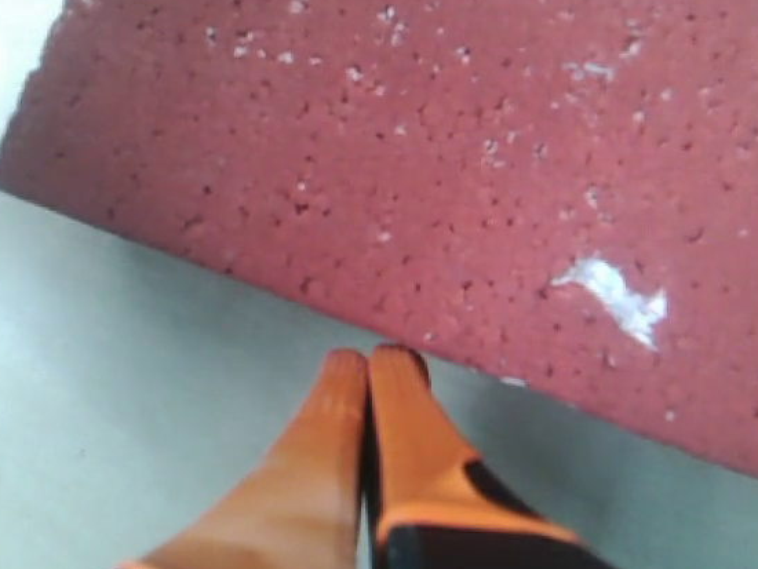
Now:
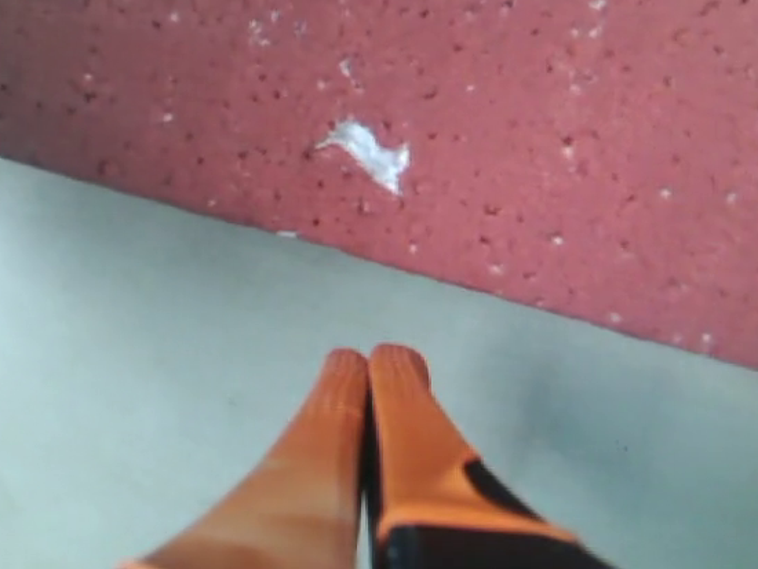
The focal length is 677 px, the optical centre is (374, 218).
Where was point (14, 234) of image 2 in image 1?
[161, 335]
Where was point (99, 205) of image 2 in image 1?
[256, 312]
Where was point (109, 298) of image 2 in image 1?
[257, 415]
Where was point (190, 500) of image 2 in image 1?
out of view
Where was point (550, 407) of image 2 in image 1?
out of view
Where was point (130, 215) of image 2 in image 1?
[288, 325]
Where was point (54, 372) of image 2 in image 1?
[187, 495]
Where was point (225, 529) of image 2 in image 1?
on the gripper
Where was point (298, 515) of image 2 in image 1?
on the gripper
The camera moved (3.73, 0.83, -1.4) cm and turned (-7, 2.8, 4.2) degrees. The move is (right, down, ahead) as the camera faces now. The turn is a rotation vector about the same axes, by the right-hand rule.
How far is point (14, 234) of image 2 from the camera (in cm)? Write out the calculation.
In image 1: (161, 335)
Lens distortion: small
Corrected for the turn = (161, 335) rotated by (7, -2.8, -4.2) degrees = (134, 269)
Disparity in x = 134 - 14 = 120 px
Pixels from centre = 134 - 374 = -240 px
Depth = (focal length * move right - pixels from centre * move ahead) / disparity = (677 * 3.73 - (-240) * (-1.4)) / 120 = (2525.21 - 336) / 120 = 2189.21 / 120 = 18.2 cm
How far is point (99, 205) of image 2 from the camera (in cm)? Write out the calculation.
In image 1: (256, 312)
Lens distortion: small
Corrected for the turn = (256, 312) rotated by (7, -2.8, -4.2) degrees = (227, 239)
Disparity in x = 227 - 99 = 128 px
Pixels from centre = 227 - 374 = -147 px
Depth = (focal length * move right - pixels from centre * move ahead) / disparity = (677 * 3.73 - (-147) * (-1.4)) / 128 = (2525.21 - 205.8) / 128 = 2319.41 / 128 = 18.1 cm
